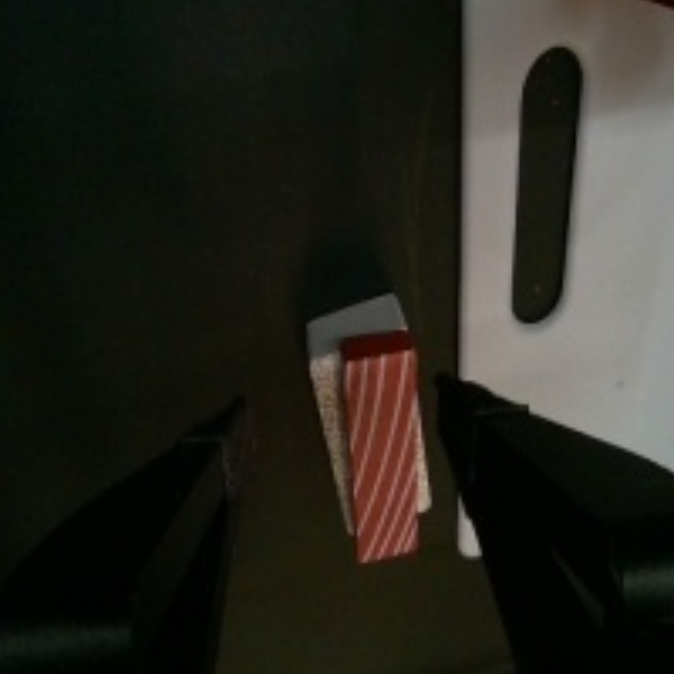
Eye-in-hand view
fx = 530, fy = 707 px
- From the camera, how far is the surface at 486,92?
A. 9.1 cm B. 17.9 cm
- B
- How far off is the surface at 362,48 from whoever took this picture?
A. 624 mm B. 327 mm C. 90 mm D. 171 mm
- D
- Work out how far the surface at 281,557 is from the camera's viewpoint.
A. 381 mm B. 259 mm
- B
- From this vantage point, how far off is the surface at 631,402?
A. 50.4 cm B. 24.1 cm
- B
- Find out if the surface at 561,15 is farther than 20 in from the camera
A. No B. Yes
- A
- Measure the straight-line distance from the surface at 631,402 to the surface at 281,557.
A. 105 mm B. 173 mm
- B
